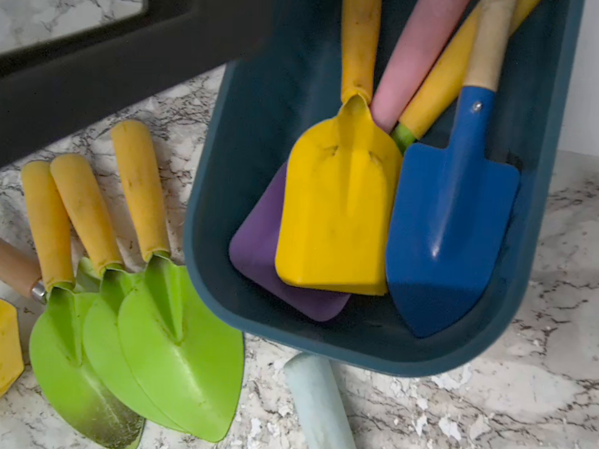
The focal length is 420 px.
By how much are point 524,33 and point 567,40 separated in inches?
3.20

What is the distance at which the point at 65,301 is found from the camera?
0.300 m

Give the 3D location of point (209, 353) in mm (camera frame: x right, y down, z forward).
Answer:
(-52, 73, 256)

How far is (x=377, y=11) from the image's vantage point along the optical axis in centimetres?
25.7

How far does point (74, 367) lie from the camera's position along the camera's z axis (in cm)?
27.9

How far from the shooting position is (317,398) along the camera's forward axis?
0.700ft

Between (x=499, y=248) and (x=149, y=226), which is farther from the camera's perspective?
(x=149, y=226)

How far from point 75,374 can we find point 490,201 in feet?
0.879

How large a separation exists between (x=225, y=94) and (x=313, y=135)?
0.159 ft

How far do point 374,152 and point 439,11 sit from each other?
76mm

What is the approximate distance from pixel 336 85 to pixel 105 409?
0.798 ft

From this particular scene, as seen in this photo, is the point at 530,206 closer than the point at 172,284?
Yes

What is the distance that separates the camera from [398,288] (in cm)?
22.1

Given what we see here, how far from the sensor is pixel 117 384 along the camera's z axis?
26.6cm

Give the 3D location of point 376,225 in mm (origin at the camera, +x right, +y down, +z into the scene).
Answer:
(42, 1, 221)

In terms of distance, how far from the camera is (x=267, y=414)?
24.7 centimetres

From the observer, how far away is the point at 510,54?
23.8 cm

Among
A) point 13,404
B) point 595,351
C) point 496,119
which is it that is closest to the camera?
point 595,351

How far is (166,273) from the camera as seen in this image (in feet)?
0.897

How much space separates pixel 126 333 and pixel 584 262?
0.859 feet

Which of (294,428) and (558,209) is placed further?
(294,428)

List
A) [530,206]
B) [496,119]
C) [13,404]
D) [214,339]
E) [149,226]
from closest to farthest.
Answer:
[530,206], [496,119], [214,339], [149,226], [13,404]

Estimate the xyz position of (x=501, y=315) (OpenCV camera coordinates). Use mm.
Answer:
(78, 32, 150)
